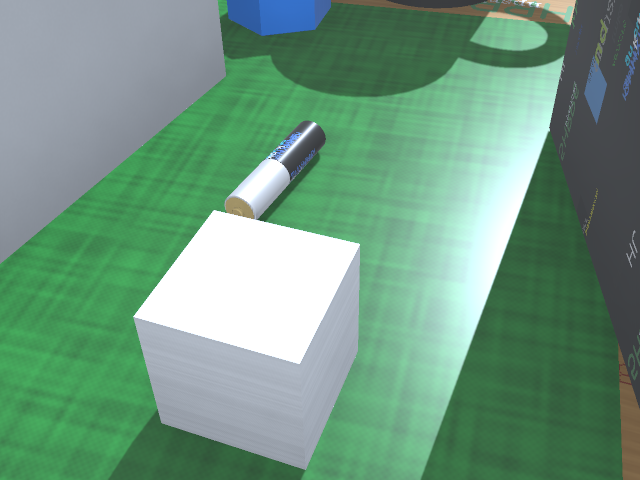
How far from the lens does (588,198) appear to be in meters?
0.209

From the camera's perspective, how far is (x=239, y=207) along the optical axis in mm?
215

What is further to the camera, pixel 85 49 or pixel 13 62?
pixel 85 49

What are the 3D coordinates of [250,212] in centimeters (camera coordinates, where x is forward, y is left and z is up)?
(21.4, 2.0, 0.8)

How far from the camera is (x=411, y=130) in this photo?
0.255 m

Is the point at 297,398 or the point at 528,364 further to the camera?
the point at 528,364

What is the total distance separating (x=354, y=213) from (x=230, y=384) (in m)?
0.087

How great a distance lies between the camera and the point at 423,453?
0.162 m

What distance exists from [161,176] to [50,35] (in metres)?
0.055

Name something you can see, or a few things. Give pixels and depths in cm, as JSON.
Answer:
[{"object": "block", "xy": [253, 335], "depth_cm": 14.2}]

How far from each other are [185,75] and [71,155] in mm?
57

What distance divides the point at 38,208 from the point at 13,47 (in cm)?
4.7

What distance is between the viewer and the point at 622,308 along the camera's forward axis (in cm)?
18.0

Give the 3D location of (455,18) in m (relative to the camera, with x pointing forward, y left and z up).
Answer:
(0.318, -0.057, 0.093)

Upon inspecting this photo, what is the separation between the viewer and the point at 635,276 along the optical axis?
172 millimetres

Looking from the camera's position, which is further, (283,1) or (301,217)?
(283,1)

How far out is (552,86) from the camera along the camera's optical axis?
27.5cm

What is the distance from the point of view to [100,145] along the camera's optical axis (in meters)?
0.233
